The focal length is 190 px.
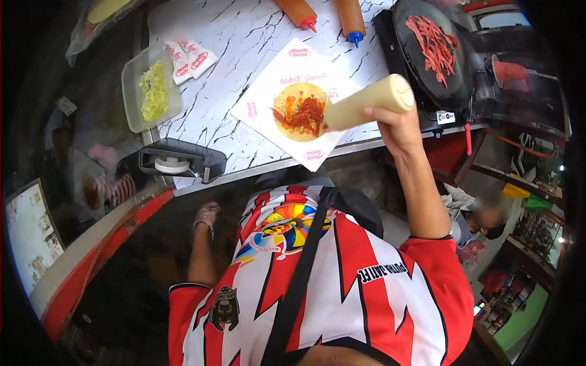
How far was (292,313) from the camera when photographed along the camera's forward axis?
0.611 feet

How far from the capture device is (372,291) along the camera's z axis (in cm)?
19.0

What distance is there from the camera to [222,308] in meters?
0.195

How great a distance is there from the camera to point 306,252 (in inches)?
11.21

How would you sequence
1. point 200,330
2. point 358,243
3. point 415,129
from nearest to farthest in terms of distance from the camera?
1. point 200,330
2. point 415,129
3. point 358,243

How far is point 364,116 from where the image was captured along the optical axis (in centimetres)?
25.6

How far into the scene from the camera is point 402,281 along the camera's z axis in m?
0.195

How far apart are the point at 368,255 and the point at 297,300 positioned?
0.125 metres

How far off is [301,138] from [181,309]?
0.454 m

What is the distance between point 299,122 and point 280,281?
0.338m

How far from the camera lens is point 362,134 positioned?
0.455 m

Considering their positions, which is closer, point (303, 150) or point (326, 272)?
point (326, 272)

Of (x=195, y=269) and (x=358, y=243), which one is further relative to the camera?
(x=195, y=269)

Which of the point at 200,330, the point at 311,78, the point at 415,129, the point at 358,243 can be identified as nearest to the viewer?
the point at 200,330

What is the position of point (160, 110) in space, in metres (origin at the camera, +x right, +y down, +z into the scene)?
(-0.341, -0.196, 0.373)

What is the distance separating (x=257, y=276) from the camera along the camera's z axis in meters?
0.244

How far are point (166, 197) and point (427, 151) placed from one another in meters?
1.102

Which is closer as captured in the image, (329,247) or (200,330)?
(200,330)

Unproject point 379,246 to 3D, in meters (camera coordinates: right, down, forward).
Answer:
(0.145, 0.100, 0.271)

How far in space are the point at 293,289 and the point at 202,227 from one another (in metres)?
0.469

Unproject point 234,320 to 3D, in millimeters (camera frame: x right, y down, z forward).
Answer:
(-70, 167, 178)

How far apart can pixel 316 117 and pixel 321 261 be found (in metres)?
0.317

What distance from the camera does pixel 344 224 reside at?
0.332 m
